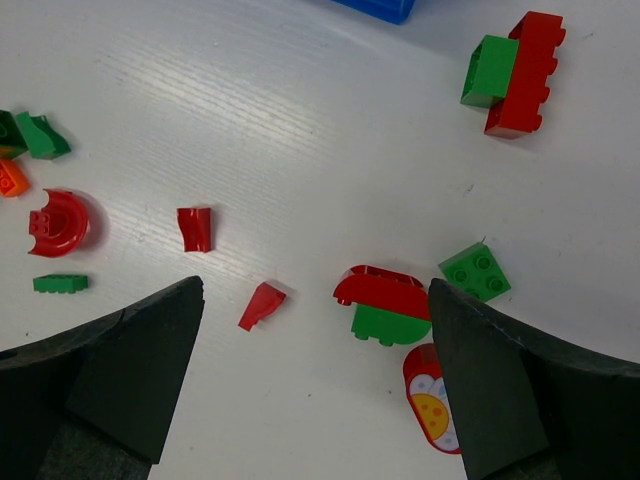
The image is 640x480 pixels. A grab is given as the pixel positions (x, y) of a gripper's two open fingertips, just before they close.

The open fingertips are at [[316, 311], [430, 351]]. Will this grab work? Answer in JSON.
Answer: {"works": false, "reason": "blocked"}

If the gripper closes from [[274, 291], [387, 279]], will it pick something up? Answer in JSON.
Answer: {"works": false, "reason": "finger_hits_object"}

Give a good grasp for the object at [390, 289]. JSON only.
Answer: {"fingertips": [[321, 301], [437, 299]]}

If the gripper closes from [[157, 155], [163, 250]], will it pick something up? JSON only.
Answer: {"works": false, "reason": "misses"}

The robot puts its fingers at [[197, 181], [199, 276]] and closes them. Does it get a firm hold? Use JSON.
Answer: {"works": true}

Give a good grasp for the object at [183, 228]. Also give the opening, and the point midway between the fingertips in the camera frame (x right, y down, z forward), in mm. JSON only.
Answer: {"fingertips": [[171, 228], [225, 230]], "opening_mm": 41, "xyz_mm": [-93, -6, 280]}

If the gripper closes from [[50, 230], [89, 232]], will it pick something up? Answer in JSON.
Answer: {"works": false, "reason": "too_narrow"}

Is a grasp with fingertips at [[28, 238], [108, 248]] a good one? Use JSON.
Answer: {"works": true}

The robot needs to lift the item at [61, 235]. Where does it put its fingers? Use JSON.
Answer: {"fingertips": [[20, 244], [111, 207]]}

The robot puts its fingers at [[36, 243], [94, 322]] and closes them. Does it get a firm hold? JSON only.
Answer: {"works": false, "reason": "blocked"}

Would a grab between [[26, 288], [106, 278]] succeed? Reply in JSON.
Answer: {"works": true}

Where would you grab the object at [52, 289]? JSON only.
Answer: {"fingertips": [[21, 277], [110, 288]]}

